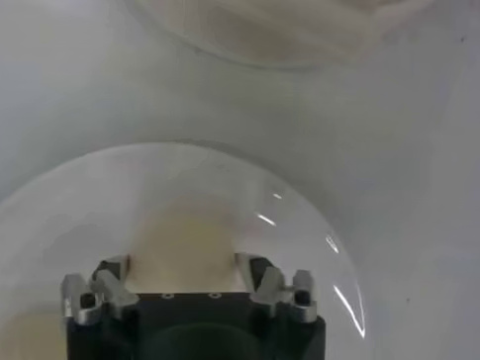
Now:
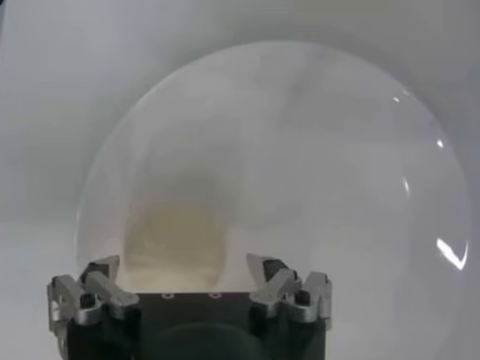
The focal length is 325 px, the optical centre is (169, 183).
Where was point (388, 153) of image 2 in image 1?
[282, 254]
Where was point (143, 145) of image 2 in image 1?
[7, 246]
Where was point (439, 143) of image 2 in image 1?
[334, 244]
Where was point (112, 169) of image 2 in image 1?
out of view
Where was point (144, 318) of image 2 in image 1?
on the gripper
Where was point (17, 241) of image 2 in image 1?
out of view
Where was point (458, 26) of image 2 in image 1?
[349, 123]
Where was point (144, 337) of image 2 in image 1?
on the gripper
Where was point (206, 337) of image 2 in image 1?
on the gripper
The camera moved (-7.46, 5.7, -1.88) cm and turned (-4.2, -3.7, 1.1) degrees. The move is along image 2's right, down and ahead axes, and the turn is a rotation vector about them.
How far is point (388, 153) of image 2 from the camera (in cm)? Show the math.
In image 1: (282, 254)
Lens distortion: small
With the camera's turn undone = (282, 254) rotated by (4.2, 3.7, -1.1) degrees = (306, 228)
Disparity in x = 306 − 388 = -82 px
Pixels from centre = 306 − 169 = 137 px
Depth = (focal length × move right − pixels from centre × move ahead) / disparity = (325 × (-7.46) − 137 × (-1.88)) / (-82) = (-2424.5 − (-257.56)) / (-82) = -2166.94 / (-82) = 26.4 cm
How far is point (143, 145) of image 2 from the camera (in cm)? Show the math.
In image 1: (7, 246)
Lens distortion: small
With the camera's turn undone = (7, 246) rotated by (4.2, 3.7, -1.1) degrees = (35, 223)
Disparity in x = 35 − 143 = -108 px
Pixels from centre = 35 − 169 = -134 px
Depth = (focal length × move right − pixels from centre × move ahead) / disparity = (325 × (-7.46) − (-134) × (-1.88)) / (-108) = (-2424.5 − 251.92) / (-108) = -2676.42 / (-108) = 24.8 cm
